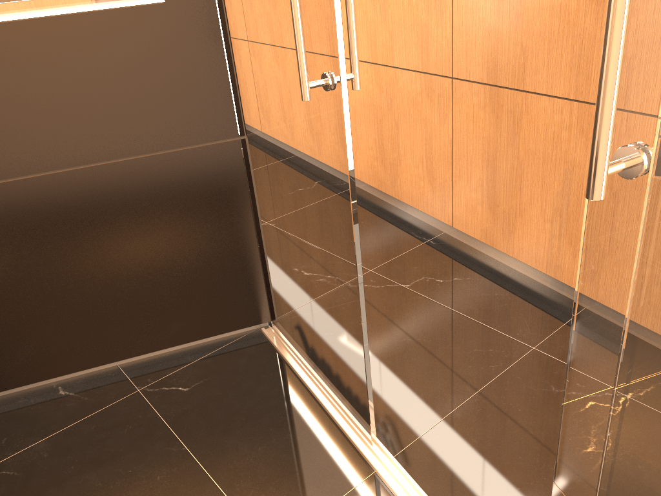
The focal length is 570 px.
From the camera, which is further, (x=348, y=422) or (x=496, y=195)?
(x=496, y=195)

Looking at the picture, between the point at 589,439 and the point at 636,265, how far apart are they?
0.39 m

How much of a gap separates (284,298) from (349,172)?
96 centimetres

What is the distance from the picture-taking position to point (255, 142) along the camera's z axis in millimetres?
2116

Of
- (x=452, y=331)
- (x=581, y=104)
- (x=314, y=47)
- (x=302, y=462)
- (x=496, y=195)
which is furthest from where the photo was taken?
(x=496, y=195)

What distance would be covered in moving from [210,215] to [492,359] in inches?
51.3

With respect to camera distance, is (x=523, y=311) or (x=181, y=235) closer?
(x=181, y=235)

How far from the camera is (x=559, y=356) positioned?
2.34 metres

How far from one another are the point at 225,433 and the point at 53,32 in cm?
153

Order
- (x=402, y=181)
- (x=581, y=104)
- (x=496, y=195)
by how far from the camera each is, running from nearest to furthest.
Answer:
(x=581, y=104)
(x=496, y=195)
(x=402, y=181)

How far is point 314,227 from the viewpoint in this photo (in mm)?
1852

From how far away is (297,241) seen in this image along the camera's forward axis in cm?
203

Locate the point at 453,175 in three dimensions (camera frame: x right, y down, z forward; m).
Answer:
(0.67, -0.39, 3.11)

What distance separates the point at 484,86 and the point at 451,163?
505 millimetres

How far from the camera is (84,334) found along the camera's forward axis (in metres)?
2.41

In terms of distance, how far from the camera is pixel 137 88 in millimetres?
2080

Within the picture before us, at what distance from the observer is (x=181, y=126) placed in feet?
7.16

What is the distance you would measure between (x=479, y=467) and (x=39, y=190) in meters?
1.84

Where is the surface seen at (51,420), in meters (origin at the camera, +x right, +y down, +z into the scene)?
(-1.12, 0.69, 2.29)

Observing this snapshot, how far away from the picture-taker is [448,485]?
183 centimetres

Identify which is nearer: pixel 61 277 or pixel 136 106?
pixel 136 106

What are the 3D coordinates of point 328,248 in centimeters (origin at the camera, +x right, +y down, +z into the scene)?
(-1, 0, 181)

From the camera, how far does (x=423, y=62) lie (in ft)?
10.0
